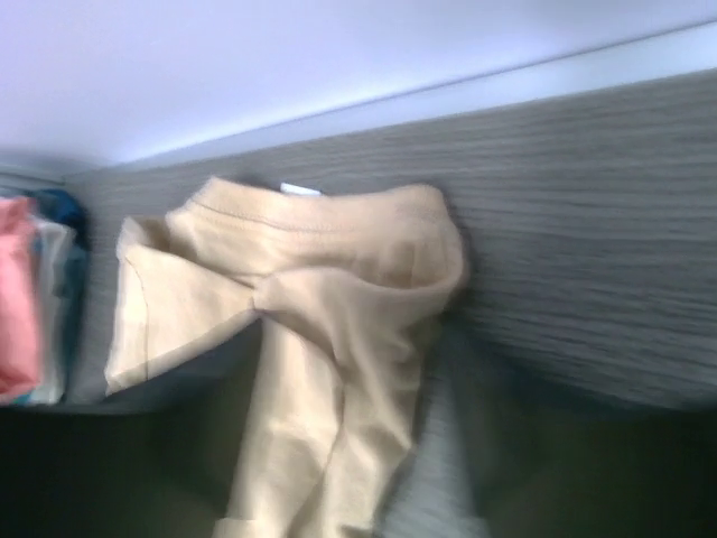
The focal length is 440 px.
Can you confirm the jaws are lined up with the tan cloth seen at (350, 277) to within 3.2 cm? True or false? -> True.
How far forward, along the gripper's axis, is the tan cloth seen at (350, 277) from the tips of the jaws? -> Approx. 0.7 cm.
